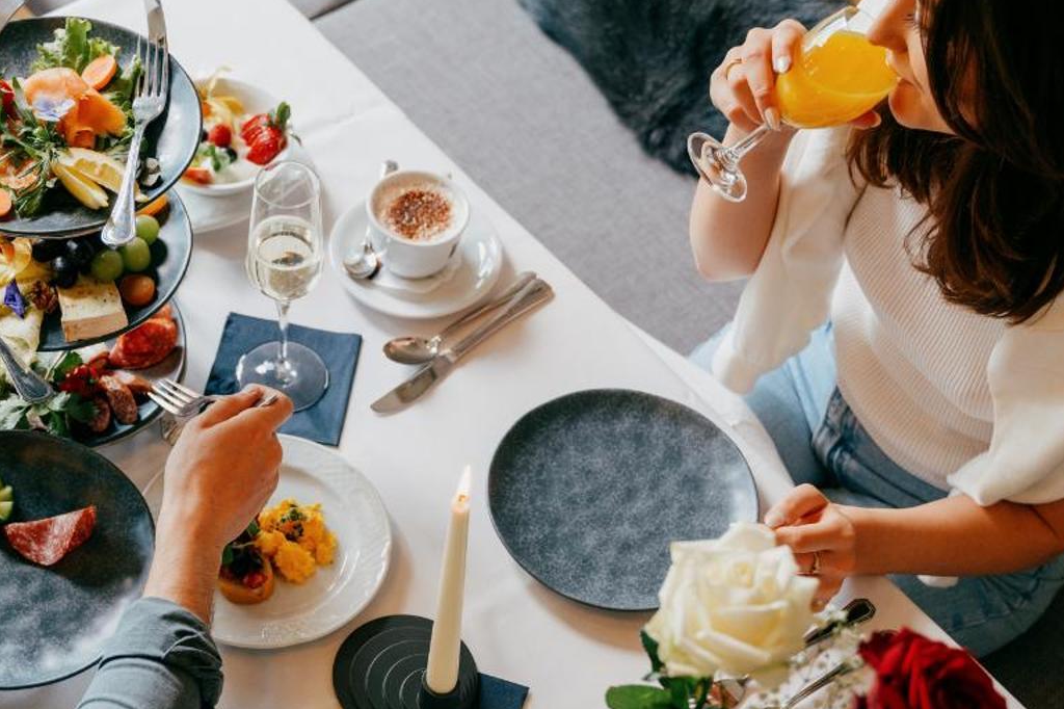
Can you tell whether the white saucer near (334, 579) is broader than 0.3 ft? Yes or no?
yes

Compute the depth of the white saucer near (334, 579) in camera coordinates. (Unit: feet)
6.4 ft

